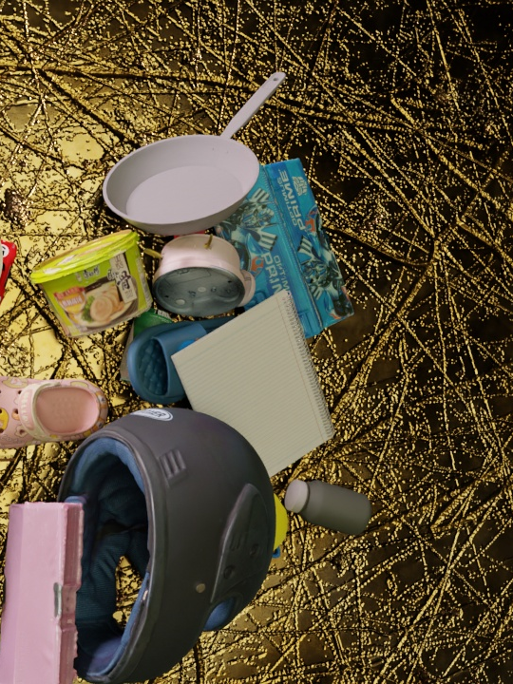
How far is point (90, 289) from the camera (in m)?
1.045
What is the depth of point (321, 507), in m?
1.156
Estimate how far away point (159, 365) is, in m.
1.095
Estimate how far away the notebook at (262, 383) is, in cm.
114.5
